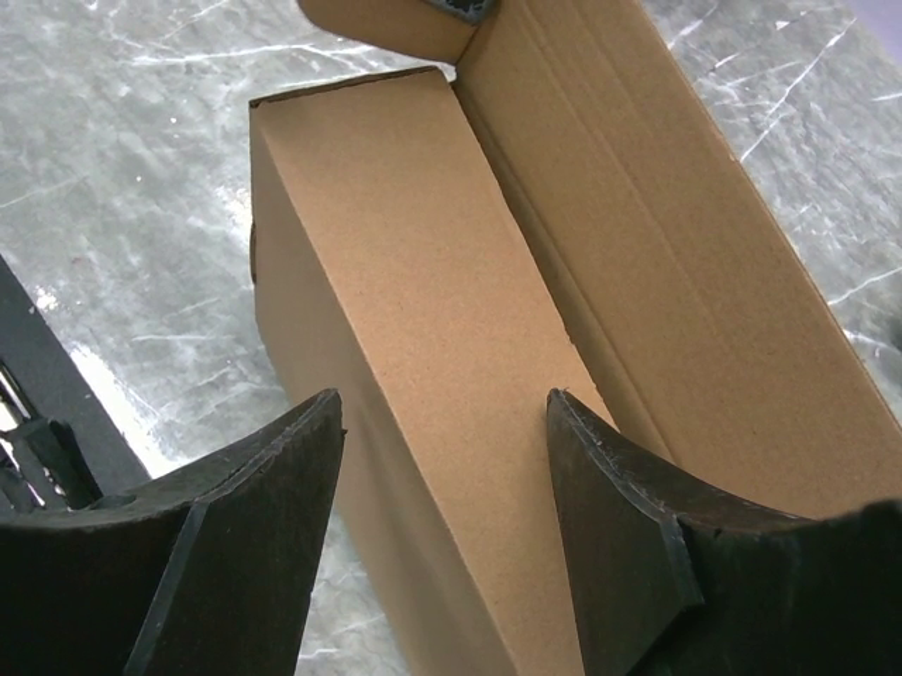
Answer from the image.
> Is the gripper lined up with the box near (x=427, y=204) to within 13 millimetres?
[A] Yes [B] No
[B] No
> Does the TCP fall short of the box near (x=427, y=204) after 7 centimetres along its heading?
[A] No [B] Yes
[A] No
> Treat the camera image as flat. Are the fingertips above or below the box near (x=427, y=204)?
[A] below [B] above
[A] below
